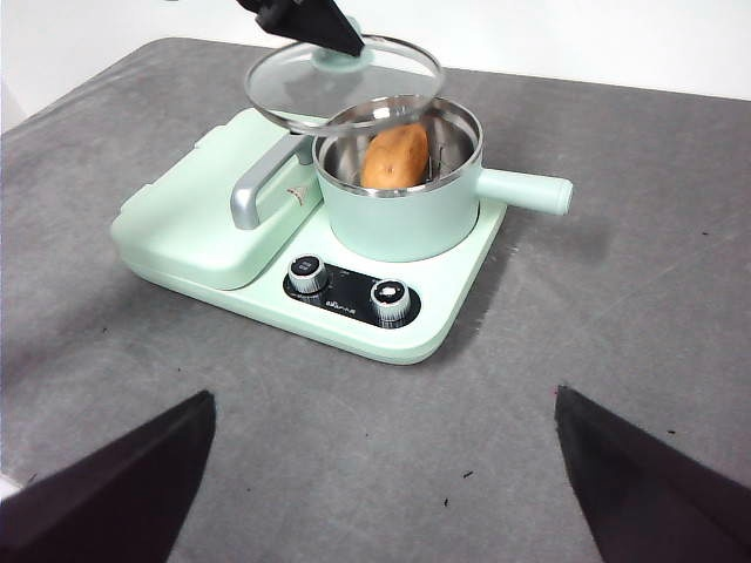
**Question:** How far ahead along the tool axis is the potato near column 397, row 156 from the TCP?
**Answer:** 0.375 meters

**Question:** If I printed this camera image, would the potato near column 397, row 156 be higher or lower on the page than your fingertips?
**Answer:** Higher

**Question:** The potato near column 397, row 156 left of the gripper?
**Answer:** No

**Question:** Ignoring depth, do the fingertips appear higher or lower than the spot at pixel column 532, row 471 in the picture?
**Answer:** Higher

